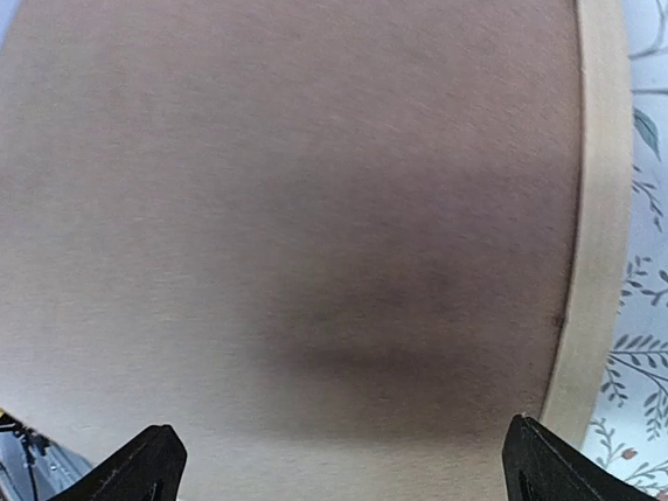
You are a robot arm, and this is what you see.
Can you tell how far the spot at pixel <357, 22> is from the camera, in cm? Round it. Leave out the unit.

13

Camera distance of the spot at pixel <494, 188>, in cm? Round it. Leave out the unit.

12

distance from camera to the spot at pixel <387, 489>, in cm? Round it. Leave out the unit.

13

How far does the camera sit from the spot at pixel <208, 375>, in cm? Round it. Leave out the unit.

14

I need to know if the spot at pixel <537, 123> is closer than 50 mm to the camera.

No.

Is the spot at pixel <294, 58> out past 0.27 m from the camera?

No.

